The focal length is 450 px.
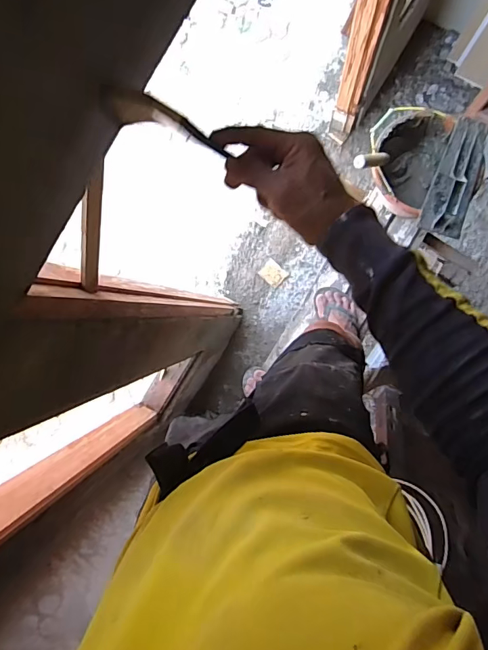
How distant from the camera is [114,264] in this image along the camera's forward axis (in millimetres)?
2528

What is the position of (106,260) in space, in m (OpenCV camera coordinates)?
(-0.781, -0.369, 2.505)

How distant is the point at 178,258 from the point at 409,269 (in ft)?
7.39

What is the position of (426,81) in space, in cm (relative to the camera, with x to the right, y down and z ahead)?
(97.2, -130.7, 234.1)

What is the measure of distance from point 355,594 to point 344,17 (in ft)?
9.28

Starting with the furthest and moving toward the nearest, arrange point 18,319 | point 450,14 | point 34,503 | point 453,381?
1. point 450,14
2. point 34,503
3. point 18,319
4. point 453,381

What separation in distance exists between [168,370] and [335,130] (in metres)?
1.61

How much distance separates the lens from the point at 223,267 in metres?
2.54

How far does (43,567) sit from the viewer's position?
113.4 cm

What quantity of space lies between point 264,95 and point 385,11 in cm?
111.6

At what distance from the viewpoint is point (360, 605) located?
0.773 feet

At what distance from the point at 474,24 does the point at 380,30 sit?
2.723ft

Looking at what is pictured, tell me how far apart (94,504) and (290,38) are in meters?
2.56

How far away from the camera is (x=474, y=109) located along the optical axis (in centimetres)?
224.6

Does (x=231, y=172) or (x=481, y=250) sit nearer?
(x=231, y=172)

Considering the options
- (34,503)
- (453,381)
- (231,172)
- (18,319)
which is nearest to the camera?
(453,381)

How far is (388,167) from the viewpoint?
3.954ft

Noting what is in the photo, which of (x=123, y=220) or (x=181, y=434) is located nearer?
(x=181, y=434)

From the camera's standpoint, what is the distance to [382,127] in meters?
1.13

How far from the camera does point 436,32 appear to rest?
7.383 ft

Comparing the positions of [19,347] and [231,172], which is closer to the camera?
[231,172]

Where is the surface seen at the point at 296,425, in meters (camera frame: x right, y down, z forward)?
(0.066, 0.125, 0.566)

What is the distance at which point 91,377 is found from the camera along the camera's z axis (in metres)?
0.81
